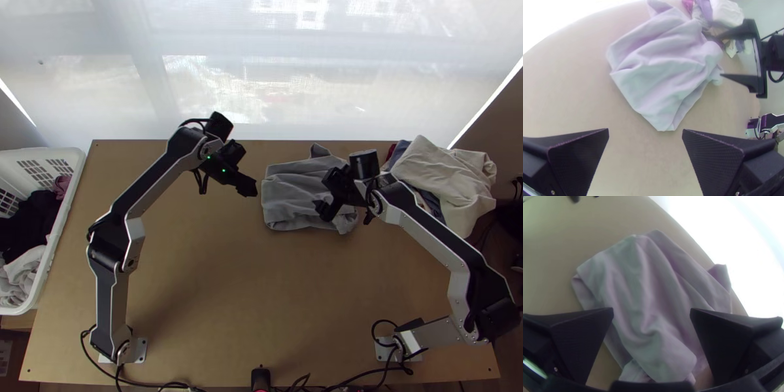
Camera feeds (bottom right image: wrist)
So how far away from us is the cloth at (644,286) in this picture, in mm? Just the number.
171
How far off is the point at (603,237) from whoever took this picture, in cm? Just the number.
26.6
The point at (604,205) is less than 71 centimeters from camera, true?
Yes.
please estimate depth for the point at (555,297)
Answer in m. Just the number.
0.191
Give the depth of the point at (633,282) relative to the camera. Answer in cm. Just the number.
17.6
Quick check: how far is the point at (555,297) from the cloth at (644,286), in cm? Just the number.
18.4
